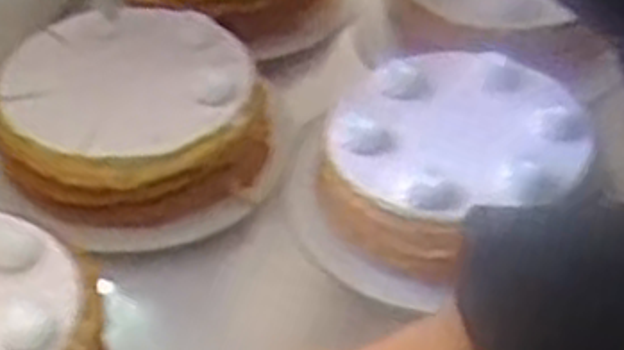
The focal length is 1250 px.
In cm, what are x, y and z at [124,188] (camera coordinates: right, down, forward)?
(-11.6, 0.8, 77.3)

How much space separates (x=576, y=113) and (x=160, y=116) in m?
0.263

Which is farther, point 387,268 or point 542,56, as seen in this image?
point 542,56

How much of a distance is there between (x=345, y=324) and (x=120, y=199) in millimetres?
163

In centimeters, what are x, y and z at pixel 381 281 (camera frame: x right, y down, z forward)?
(4.1, 6.3, 73.5)

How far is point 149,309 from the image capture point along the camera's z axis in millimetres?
776

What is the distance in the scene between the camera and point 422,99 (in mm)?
784

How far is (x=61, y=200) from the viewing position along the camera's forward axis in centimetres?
79.0

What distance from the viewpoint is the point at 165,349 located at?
0.782 meters

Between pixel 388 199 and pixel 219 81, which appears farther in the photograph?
pixel 219 81

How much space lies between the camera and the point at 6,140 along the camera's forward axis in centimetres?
77.6

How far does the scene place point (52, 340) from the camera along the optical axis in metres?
0.640

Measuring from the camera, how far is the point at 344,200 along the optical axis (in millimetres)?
740

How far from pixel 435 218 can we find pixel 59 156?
23.3 centimetres

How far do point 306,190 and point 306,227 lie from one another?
0.080 ft

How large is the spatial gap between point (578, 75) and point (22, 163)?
14.13 inches

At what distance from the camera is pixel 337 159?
0.753m

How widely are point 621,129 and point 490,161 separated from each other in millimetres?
98

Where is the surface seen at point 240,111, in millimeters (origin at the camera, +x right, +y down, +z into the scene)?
(-46, -41, 796)

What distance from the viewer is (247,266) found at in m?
0.830
